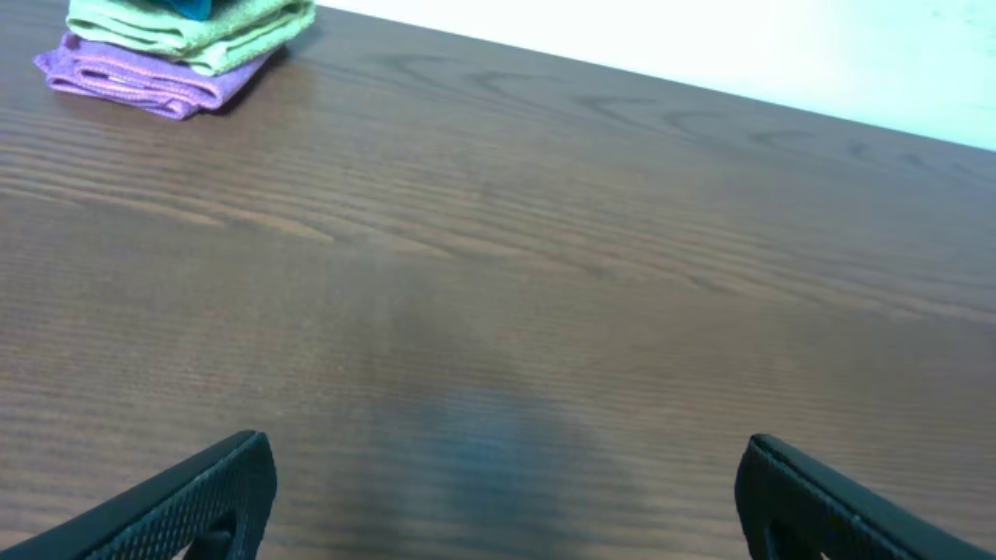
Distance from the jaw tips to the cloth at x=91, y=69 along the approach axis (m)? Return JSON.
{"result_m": 0.293}
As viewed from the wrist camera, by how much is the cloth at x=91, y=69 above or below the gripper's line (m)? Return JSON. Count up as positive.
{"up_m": 0.052}
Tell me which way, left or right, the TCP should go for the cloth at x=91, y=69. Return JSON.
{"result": "left"}
